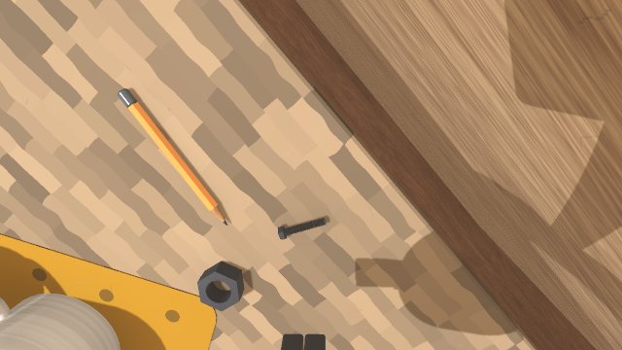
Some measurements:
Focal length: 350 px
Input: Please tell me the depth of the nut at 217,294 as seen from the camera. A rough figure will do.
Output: 9 inches
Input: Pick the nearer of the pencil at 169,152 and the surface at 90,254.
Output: The pencil at 169,152
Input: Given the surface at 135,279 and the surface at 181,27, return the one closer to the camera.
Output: The surface at 181,27
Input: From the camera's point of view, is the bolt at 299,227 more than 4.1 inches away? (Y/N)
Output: Y
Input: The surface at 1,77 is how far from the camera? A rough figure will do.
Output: 8 inches
